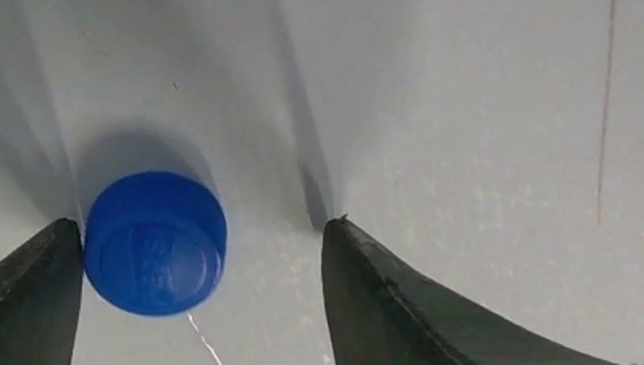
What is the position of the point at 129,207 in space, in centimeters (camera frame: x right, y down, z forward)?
(-3.9, 0.5, 13.6)

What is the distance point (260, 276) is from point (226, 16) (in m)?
0.061

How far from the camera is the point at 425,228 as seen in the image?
157 mm

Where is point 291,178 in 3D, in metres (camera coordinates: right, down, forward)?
(-0.007, -0.001, 0.146)

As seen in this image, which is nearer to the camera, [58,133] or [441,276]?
[58,133]

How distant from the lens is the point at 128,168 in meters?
0.140

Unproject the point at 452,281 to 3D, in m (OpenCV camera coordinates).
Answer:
(0.029, 0.022, 0.166)

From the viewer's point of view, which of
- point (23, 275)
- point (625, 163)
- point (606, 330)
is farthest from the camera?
point (606, 330)

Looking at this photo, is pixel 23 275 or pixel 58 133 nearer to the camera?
pixel 23 275

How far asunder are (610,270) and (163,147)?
104mm

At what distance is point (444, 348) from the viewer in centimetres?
8.6

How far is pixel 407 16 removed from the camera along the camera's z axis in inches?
5.19

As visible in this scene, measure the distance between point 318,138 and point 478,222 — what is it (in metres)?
0.041

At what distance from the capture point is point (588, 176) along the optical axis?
155 millimetres

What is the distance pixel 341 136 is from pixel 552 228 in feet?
0.173

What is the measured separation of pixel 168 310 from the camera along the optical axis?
5.64 inches

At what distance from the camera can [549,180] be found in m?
0.155

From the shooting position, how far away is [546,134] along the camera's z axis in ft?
0.488

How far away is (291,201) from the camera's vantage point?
0.149 meters

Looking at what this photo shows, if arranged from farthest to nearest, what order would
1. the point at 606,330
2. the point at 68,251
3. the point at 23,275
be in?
the point at 606,330
the point at 68,251
the point at 23,275

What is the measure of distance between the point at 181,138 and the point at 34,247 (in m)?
0.036
